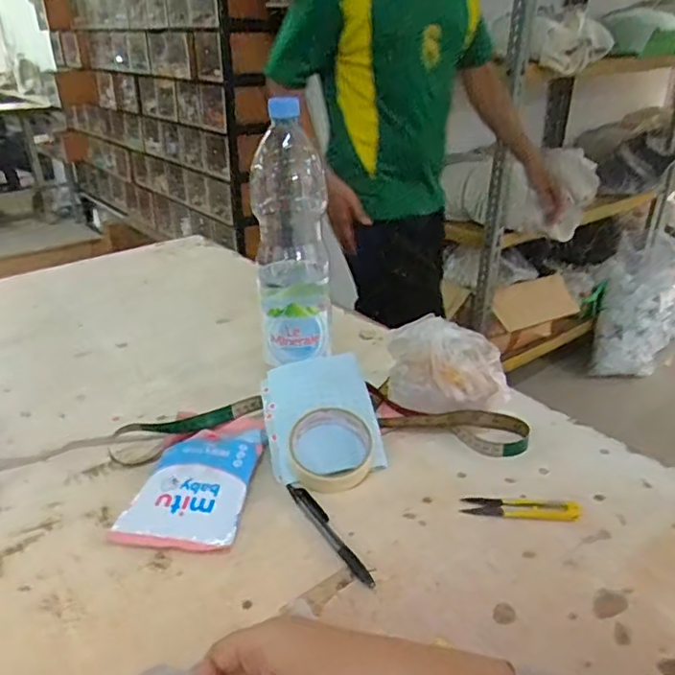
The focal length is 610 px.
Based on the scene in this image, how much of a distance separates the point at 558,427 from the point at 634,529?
0.503 ft

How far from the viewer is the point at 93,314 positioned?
3.222 feet

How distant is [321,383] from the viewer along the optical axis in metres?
0.696

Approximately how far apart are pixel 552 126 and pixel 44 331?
2.336 meters

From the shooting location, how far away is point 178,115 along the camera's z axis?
247.2 centimetres

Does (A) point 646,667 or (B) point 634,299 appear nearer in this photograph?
(A) point 646,667

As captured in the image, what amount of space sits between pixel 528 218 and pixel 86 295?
115.8cm

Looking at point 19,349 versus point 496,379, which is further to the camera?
point 19,349

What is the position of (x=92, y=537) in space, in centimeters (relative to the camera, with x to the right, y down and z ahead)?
(-21.6, 17.7, 53.9)

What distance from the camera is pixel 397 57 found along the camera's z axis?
1236mm

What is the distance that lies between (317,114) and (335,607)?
113.0 centimetres

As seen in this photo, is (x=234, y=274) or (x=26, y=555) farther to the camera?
(x=234, y=274)

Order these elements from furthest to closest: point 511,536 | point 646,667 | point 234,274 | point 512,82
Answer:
point 512,82 → point 234,274 → point 511,536 → point 646,667

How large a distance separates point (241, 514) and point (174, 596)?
96 millimetres

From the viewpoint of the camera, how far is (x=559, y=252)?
1969 mm

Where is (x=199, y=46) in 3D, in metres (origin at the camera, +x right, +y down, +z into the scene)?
(-0.501, -1.060, 2.222)

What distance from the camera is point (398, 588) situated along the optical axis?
486 millimetres

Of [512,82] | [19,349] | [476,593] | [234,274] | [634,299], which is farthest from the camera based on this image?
[634,299]

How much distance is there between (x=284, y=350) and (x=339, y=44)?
0.832 meters

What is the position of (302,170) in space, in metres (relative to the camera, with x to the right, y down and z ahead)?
(-0.037, -0.179, 0.652)

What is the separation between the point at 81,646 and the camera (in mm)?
440

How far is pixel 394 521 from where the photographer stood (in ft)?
1.832

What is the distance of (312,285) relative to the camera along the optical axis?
710mm
